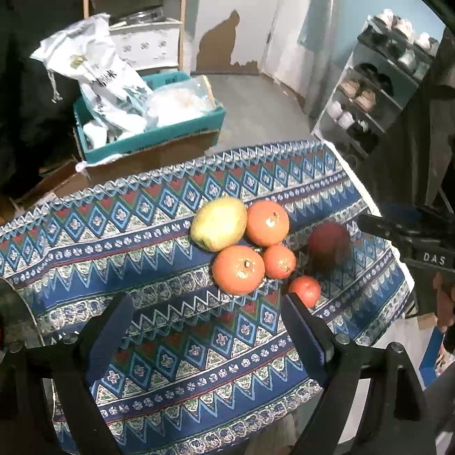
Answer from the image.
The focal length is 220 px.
Were the dark red fruit seen at (x=329, y=243) exchanged with an item placed at the very middle of the picture, in which direction, left or right, would the item be carried?
right
If the image were flipped so that left becomes right, which side of the dark red fruit seen at (x=329, y=243) would the yellow-green fruit seen at (x=219, y=223) be on, left or right?
right
If the image were mirrored left to right before planning, on which side, left or right, would the teal crate seen at (x=151, y=130) appear?
right
